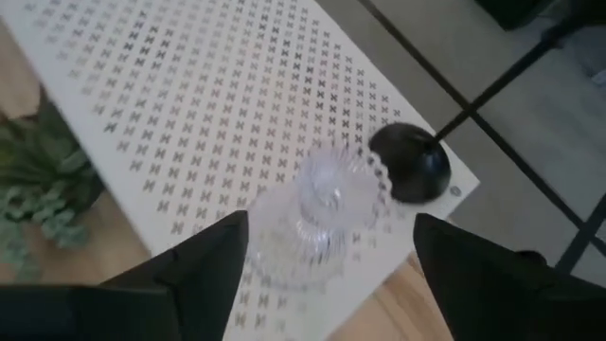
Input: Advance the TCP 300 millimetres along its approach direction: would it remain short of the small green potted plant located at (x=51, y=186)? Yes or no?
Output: no
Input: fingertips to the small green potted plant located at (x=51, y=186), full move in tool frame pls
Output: 210 millimetres left; 39 millimetres down; 126 millimetres forward
